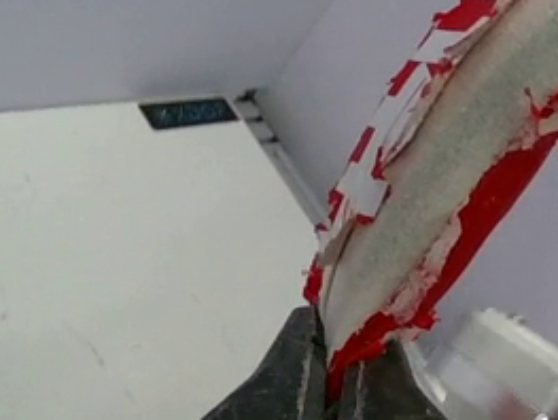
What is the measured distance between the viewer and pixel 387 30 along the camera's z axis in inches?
32.17

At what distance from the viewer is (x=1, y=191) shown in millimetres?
672

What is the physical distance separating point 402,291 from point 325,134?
2.591 feet

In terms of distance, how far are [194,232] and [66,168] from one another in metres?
0.118

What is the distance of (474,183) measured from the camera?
106 millimetres

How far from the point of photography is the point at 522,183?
4.29 inches

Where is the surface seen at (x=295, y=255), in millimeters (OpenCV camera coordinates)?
(18, 44, 796)

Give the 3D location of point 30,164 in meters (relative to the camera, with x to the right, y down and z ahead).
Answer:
(-0.199, -0.036, 0.703)

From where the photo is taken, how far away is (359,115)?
2.814 feet

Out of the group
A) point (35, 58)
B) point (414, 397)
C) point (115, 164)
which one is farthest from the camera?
point (115, 164)

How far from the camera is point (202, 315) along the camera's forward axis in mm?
696

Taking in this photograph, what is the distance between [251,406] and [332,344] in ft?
0.075

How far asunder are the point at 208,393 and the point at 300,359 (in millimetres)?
553

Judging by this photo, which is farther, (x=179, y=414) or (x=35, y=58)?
(x=35, y=58)

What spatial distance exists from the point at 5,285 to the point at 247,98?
1.274 feet

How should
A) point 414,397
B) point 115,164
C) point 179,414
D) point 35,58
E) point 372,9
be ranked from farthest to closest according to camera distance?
point 372,9
point 115,164
point 35,58
point 179,414
point 414,397

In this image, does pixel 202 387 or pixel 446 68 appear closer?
pixel 446 68

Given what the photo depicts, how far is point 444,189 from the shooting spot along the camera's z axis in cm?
10.6

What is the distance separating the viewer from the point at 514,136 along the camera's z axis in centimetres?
10.4

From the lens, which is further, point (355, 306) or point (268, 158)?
point (268, 158)

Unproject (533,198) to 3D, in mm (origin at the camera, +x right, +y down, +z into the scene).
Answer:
(232, -11, 737)

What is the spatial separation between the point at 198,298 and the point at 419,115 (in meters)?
0.611

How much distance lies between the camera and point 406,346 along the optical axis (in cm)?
13.1
